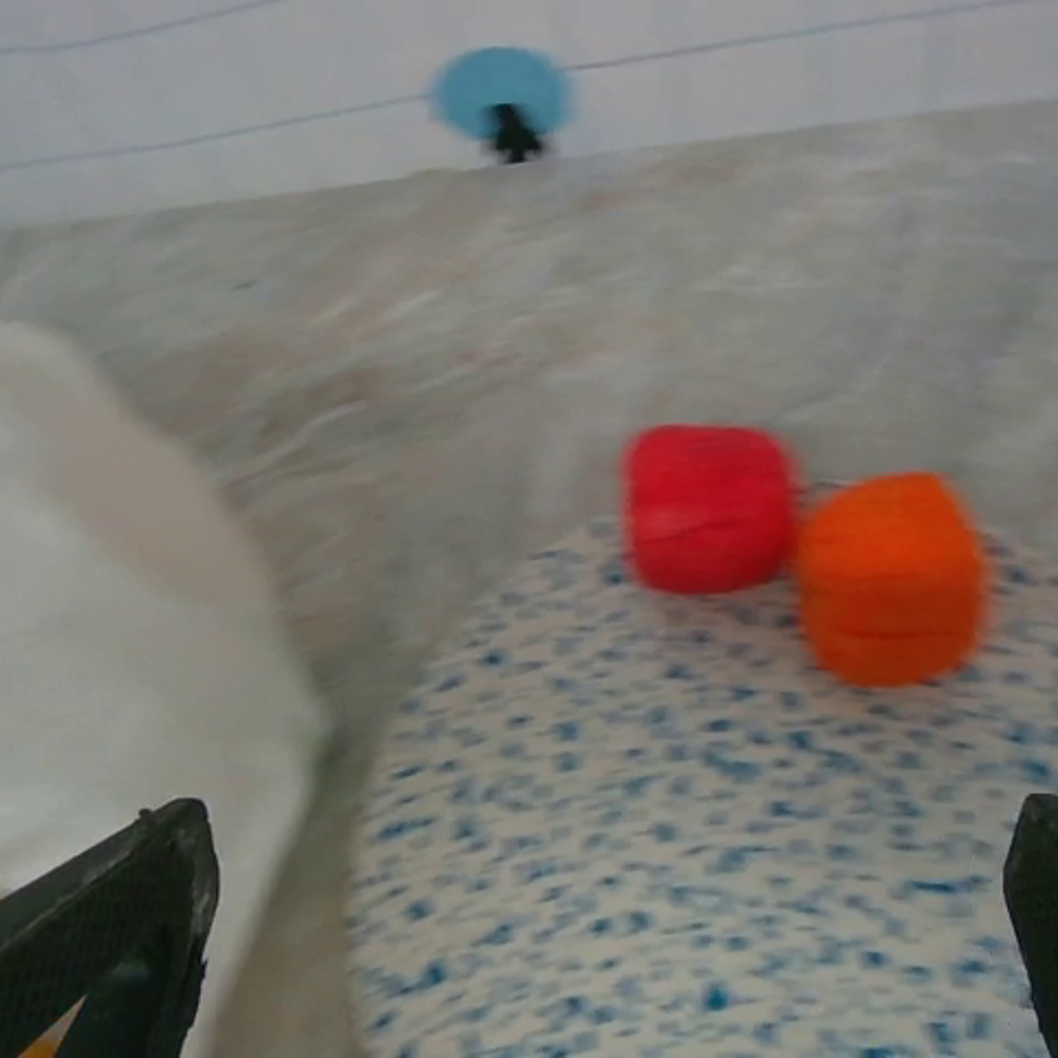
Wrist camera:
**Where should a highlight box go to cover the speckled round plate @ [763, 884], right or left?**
Right

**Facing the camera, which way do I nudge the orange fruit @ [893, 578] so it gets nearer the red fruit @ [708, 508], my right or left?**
Right

